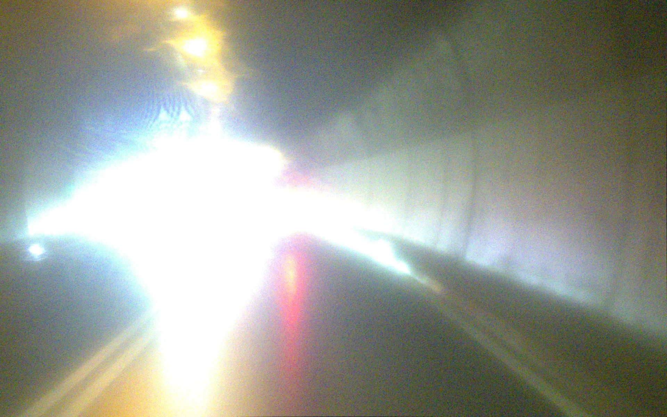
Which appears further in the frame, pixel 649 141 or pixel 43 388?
pixel 649 141

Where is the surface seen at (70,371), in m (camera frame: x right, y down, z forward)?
(-2.05, 1.31, 9.37)

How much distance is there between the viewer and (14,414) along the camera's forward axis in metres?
7.81

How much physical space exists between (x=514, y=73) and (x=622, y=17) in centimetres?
616

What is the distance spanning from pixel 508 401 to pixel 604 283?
478 centimetres

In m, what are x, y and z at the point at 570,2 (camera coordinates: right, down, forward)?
(2.99, -2.50, 14.84)

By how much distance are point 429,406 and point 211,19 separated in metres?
16.3

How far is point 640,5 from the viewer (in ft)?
38.8

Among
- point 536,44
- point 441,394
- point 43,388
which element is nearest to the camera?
point 43,388

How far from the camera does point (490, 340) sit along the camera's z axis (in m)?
12.2

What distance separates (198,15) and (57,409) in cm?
1619

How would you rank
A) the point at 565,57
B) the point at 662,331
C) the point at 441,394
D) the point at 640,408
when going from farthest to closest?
the point at 565,57 > the point at 662,331 > the point at 441,394 > the point at 640,408

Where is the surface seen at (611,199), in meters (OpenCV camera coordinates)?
(3.21, -0.05, 13.60)

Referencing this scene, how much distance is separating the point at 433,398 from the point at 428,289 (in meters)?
9.48

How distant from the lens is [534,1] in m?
16.6

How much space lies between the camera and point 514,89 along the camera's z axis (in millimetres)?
19640

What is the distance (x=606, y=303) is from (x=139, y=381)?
5704mm

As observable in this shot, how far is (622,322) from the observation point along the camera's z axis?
12.4m

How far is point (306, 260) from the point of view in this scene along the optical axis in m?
30.4

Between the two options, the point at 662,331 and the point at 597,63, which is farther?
the point at 597,63

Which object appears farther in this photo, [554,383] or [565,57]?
[565,57]

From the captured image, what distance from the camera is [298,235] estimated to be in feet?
99.3

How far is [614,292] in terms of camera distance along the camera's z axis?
12.9 meters
